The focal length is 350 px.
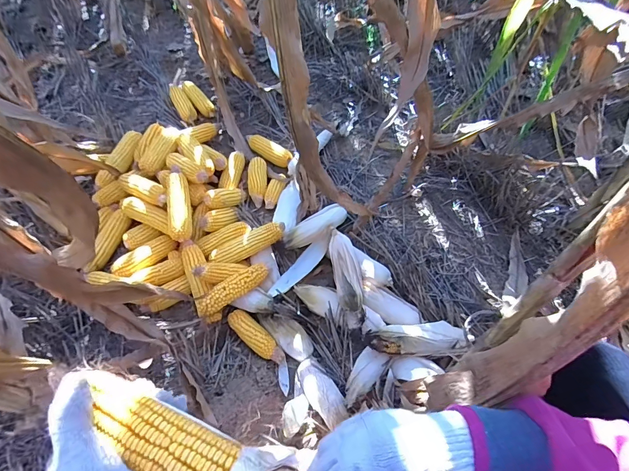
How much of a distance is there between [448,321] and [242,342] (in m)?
0.485

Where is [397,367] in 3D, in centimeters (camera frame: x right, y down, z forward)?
(17.6, 27.9, 73.5)

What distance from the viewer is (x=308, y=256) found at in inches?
35.88

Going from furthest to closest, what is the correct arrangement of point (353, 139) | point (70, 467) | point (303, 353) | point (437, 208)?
point (353, 139) → point (437, 208) → point (303, 353) → point (70, 467)

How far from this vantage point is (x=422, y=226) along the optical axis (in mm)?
948

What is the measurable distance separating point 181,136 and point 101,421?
90.6cm

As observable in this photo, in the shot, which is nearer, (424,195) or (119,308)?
(119,308)

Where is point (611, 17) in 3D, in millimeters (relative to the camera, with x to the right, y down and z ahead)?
(406, -298, 475)

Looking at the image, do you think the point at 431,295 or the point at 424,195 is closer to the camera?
the point at 431,295

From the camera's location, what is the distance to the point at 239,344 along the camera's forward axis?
2.739 ft

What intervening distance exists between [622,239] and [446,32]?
53.25 inches

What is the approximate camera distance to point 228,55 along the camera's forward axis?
1.034 metres

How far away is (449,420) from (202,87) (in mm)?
1413

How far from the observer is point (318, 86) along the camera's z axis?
4.399ft

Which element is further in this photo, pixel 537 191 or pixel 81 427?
pixel 537 191

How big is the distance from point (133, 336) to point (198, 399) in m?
0.181

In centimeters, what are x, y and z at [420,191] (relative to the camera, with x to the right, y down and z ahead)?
(30.7, -12.8, 101.2)

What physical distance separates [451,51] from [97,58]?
56.41 inches

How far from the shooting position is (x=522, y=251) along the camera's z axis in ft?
3.016

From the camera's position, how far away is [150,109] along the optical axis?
1.360 metres

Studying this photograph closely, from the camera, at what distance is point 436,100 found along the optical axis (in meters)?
1.250

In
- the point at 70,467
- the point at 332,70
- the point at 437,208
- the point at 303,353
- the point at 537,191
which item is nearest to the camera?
the point at 70,467

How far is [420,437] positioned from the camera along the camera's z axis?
24.9cm
